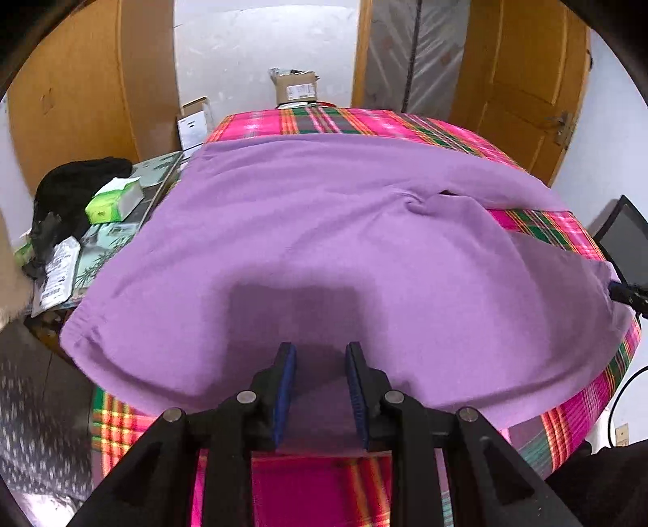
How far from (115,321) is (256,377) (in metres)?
0.120

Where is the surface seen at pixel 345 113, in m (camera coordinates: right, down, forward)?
(0.057, -0.417, 0.501)

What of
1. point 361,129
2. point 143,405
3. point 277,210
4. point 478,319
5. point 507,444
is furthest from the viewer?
point 361,129

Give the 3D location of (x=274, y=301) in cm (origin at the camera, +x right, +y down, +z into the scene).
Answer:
(-2.8, 1.0, 14.7)

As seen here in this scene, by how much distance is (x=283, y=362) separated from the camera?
0.332 ft

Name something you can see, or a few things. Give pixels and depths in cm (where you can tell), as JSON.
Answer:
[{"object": "black bag", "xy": [77, 187]}, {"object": "side table", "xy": [118, 227], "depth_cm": 39.3}, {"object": "green tissue box", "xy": [116, 201], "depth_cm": 36.7}, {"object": "purple garment", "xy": [308, 243], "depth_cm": 17.6}]

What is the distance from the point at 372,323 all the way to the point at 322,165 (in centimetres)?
19.8

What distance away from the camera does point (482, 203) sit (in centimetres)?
24.8

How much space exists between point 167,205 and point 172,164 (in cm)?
54.6

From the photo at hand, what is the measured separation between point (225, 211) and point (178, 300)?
91 millimetres

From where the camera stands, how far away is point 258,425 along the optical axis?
2.69 inches

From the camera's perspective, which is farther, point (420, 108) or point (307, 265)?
point (420, 108)

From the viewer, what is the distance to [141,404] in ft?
0.319

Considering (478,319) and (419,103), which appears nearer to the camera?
(478,319)

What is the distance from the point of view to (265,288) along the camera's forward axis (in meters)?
0.152

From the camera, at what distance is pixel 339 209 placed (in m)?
0.199

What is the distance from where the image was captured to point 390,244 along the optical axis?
7.21 inches

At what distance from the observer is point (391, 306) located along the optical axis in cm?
15.0
